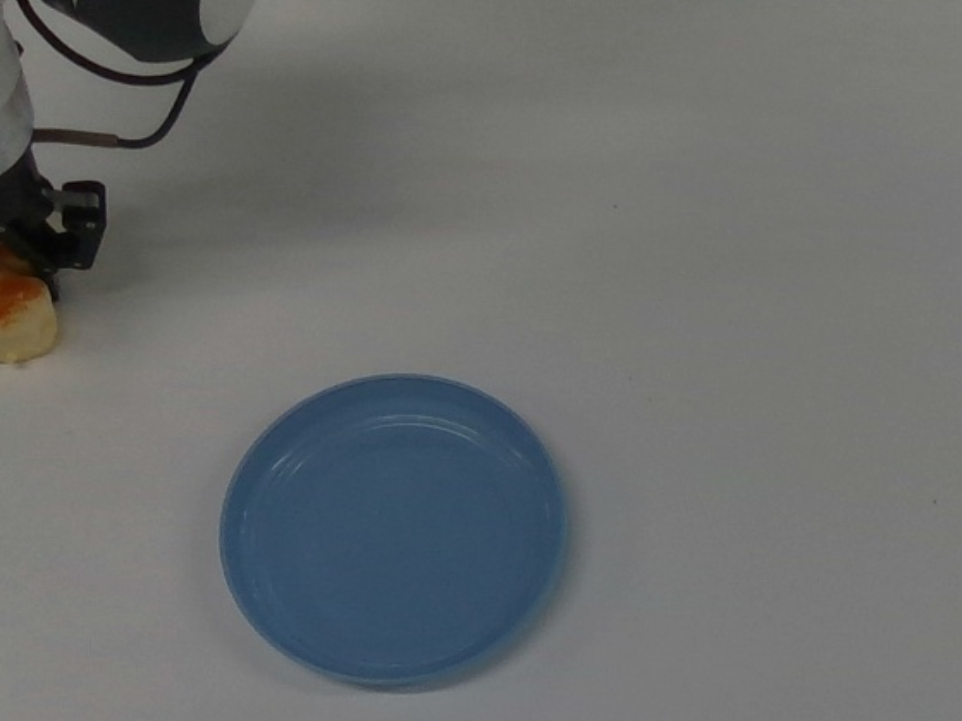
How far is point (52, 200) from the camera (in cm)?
87.6
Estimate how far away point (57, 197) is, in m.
0.878
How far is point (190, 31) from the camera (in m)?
0.729
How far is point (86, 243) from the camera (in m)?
0.906
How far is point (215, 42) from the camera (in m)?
0.747
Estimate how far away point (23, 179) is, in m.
0.827
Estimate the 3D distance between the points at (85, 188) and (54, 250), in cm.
5.6
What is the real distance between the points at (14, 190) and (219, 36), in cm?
16.6
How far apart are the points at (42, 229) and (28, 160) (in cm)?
8.8
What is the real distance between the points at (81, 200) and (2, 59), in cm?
14.9
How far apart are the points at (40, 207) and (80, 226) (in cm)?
2.7
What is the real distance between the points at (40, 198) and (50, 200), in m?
0.012
